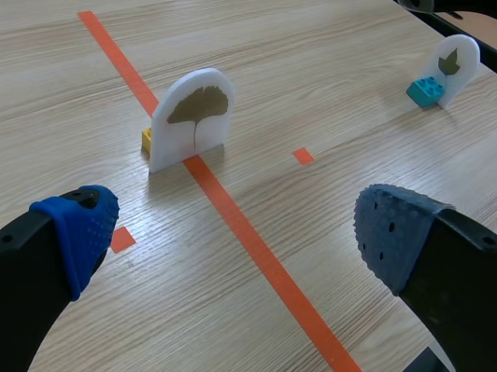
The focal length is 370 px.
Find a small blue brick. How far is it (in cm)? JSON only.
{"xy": [425, 90], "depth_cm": 48.2}
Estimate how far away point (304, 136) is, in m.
0.426
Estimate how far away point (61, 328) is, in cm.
26.7
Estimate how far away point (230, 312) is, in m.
0.295
